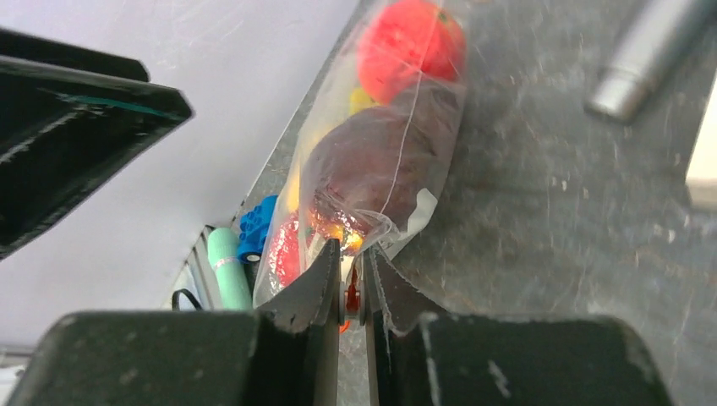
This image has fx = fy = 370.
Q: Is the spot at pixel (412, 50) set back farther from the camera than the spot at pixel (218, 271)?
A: no
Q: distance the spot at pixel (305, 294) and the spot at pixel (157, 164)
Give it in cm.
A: 53.9 cm
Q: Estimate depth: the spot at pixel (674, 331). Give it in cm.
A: 17.2 cm
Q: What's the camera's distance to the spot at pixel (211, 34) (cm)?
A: 50.3 cm
